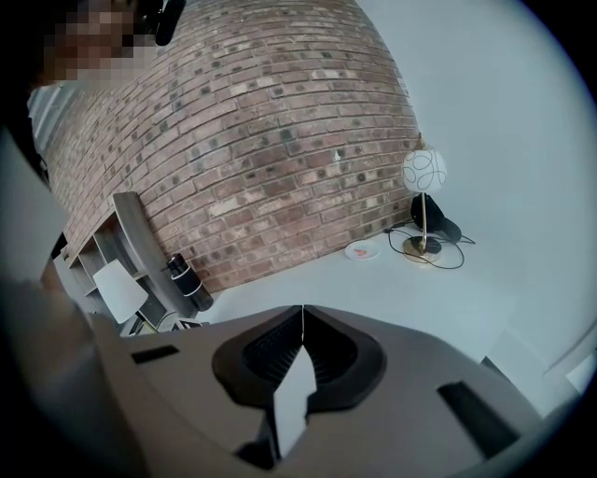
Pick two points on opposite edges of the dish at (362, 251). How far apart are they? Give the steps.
Physical span: about 14.8 cm
Edges: (344, 250), (379, 250)
Span in pixels = 379 - 344 = 35 px
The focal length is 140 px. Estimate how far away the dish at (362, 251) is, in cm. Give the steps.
Depth = focal length * physical span / span in pixels = 140 * 14.8 / 35 = 59.2 cm
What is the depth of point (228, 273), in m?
0.578
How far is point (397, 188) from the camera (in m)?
0.602
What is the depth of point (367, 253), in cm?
55.1
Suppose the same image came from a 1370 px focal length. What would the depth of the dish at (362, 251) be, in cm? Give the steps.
Depth = focal length * physical span / span in pixels = 1370 * 14.8 / 35 = 579.3 cm
